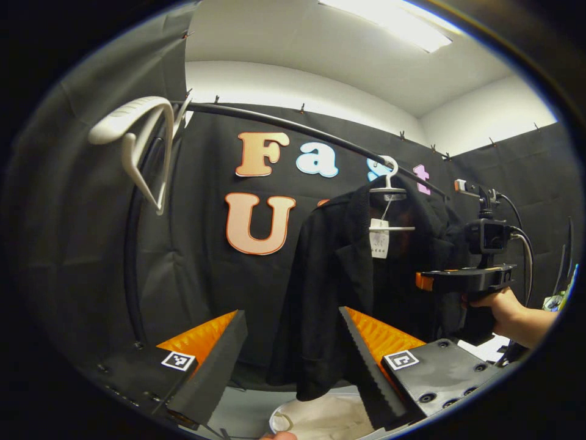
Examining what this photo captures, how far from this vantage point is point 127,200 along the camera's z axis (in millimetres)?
497

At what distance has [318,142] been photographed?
1.04 m

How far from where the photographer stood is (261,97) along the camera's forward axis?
114.5cm

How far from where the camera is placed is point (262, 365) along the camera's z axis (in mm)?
791

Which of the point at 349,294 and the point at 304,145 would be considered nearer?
the point at 349,294

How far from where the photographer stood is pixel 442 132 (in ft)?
4.95

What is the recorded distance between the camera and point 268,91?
1182 millimetres

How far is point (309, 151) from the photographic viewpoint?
1.02 m

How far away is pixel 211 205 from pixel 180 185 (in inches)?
8.07

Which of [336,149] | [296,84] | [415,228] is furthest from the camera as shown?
[296,84]

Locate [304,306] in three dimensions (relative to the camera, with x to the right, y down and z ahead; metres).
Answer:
(0.025, 0.207, 0.375)

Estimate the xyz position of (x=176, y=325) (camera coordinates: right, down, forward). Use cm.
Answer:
(-53.1, 54.3, 64.5)

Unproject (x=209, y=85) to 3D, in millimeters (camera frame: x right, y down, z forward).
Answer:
(-620, -1135, 1019)

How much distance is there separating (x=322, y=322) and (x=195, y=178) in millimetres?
918

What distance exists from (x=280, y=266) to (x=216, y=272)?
323 millimetres

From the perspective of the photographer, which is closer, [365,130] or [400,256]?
[400,256]

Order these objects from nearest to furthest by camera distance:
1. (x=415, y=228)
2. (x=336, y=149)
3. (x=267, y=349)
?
(x=415, y=228) < (x=267, y=349) < (x=336, y=149)

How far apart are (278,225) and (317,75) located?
71.06 inches

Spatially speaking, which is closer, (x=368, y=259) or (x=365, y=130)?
(x=368, y=259)

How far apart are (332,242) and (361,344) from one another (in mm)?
315

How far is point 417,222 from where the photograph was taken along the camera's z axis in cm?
34.3

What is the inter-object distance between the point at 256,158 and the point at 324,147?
1.266 feet

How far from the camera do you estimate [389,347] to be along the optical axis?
0.263ft
